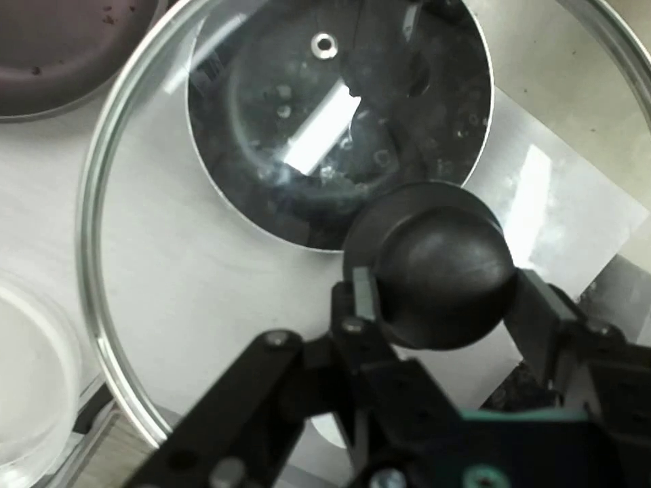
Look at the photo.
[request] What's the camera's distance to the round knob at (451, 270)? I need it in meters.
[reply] 0.150 m
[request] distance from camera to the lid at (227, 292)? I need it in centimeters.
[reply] 55.1 cm
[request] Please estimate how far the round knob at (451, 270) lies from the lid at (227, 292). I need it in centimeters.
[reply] 42.8 cm
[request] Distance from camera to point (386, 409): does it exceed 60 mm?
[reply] yes
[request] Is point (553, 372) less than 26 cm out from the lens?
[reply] yes
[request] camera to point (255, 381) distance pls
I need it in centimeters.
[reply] 10.4 cm
